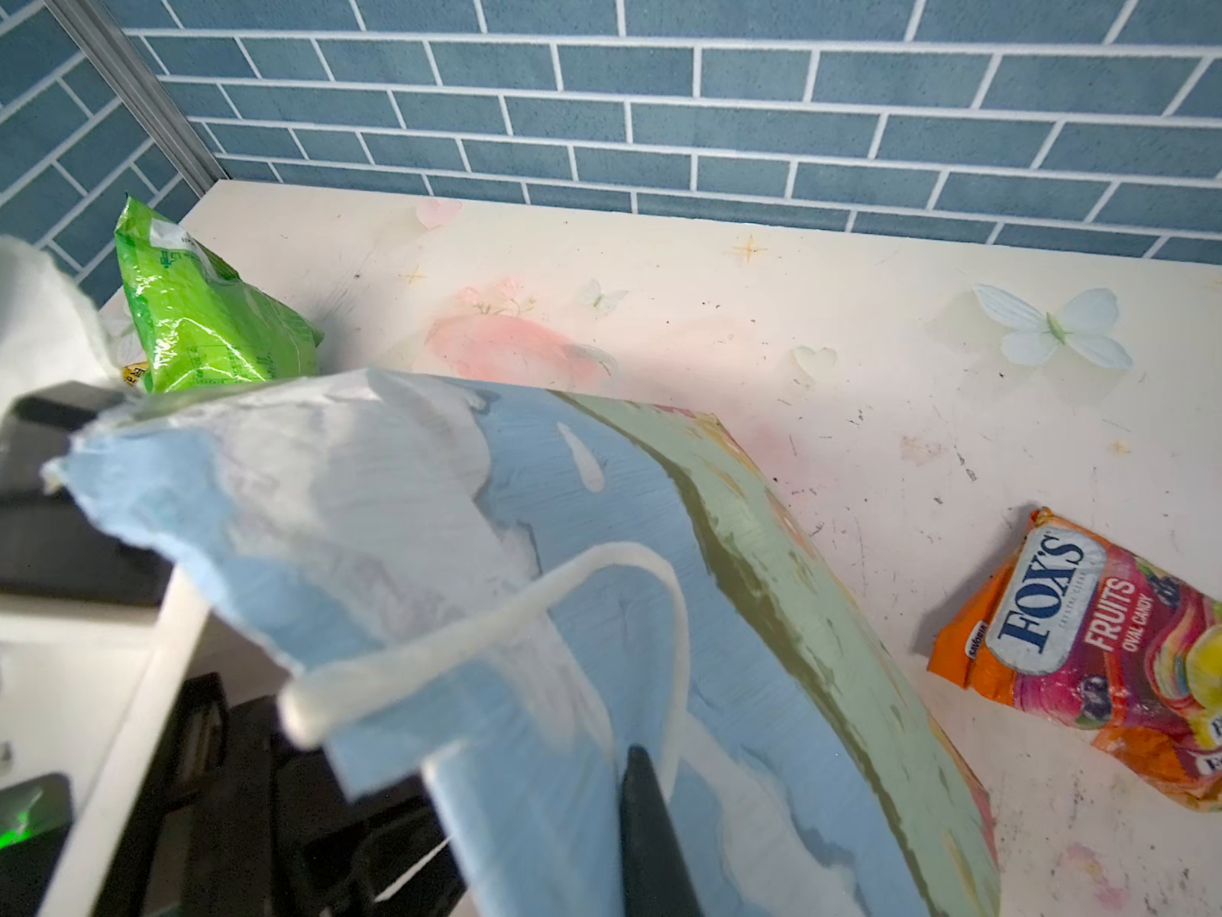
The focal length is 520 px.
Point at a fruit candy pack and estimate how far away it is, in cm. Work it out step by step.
Pixel: (1091, 641)
Endpoints: (1108, 752), (1180, 580)
Apparent span = sqrt((1180 - 1108)^2 + (752 - 580)^2) = 186 px
Physical span ≈ 9.5 cm
Depth = focal length * physical span / apparent span = 520 * 9.5 / 186 = 26.6 cm
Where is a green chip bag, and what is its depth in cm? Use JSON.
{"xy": [214, 332], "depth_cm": 34.4}
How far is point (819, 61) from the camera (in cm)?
40.3
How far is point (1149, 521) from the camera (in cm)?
33.7
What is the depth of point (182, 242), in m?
0.345
